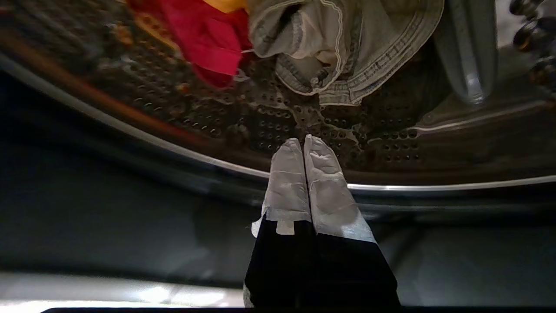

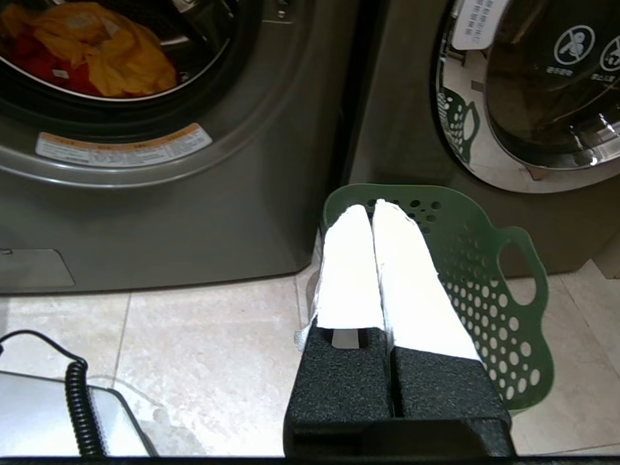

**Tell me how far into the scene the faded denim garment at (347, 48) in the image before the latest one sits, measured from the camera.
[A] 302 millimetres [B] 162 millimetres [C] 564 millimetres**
A

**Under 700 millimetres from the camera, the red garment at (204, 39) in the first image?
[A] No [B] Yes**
B

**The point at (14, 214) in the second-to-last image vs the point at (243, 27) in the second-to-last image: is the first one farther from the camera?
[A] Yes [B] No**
B

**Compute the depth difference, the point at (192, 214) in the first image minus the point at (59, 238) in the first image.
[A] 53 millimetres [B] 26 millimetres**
A

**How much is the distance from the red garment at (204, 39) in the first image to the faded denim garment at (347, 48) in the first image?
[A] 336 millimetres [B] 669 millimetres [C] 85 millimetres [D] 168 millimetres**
D

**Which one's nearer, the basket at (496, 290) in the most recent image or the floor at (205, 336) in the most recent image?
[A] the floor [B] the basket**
B

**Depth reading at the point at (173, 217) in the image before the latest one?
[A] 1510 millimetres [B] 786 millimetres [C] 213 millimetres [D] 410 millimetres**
C

